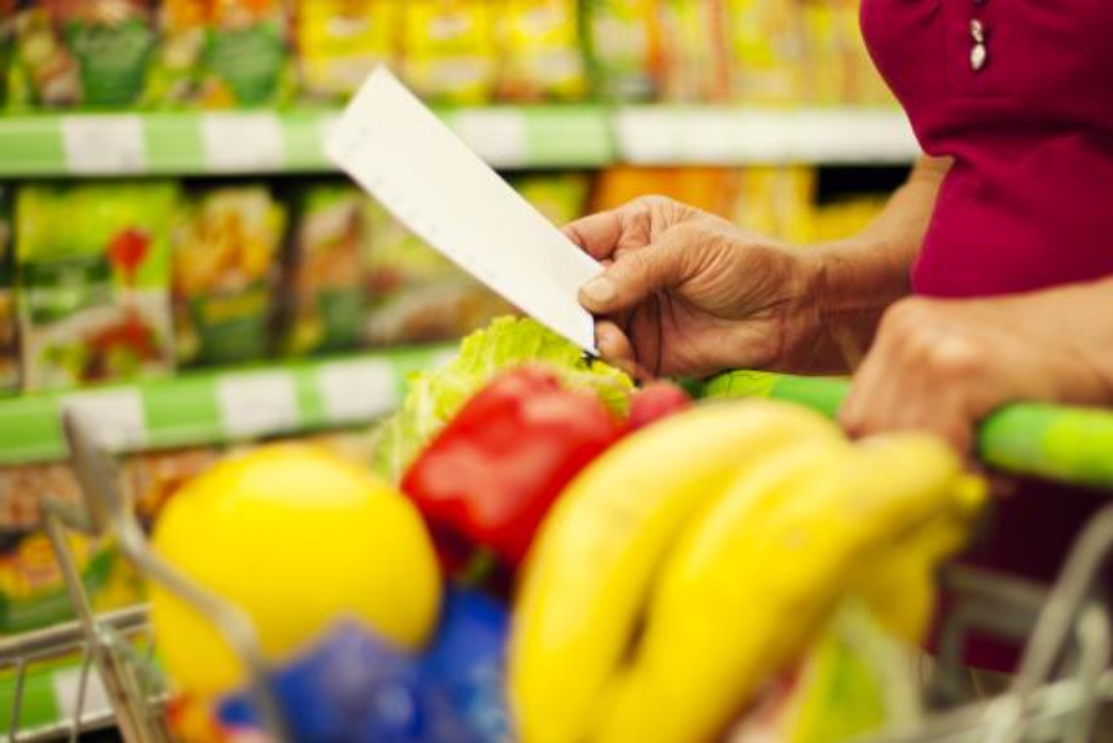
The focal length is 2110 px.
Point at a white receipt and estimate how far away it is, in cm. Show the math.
Position in the image: (461, 205)
Edge pixels: (350, 104), (594, 348)
Apparent size = sqrt((594 - 350)^2 + (348 - 104)^2) = 345 px
Actual size: about 18.7 cm
Depth = focal length * actual size / apparent size = 2110 * 18.7 / 345 = 114.4 cm
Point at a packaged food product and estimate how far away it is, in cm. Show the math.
Position in the image: (94, 281)
Edge pixels: (84, 382), (102, 184)
Apparent size = sqrt((102 - 84)^2 + (382 - 184)^2) = 199 px
Actual size: about 19.4 cm
Depth = focal length * actual size / apparent size = 2110 * 19.4 / 199 = 205.7 cm
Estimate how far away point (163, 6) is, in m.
2.039
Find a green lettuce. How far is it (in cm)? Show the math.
Position in the image: (480, 371)
Edge pixels: (378, 430), (583, 352)
Apparent size = sqrt((583 - 378)^2 + (430 - 352)^2) = 219 px
Actual size: about 11.6 cm
Depth = focal length * actual size / apparent size = 2110 * 11.6 / 219 = 111.8 cm
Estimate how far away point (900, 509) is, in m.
0.820
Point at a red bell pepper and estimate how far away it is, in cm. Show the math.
Position in the image: (506, 463)
Edge pixels: (432, 531), (585, 392)
Apparent size = sqrt((585 - 432)^2 + (531 - 392)^2) = 207 px
Actual size: about 9.3 cm
Depth = focal length * actual size / apparent size = 2110 * 9.3 / 207 = 94.8 cm
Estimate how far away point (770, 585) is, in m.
0.818
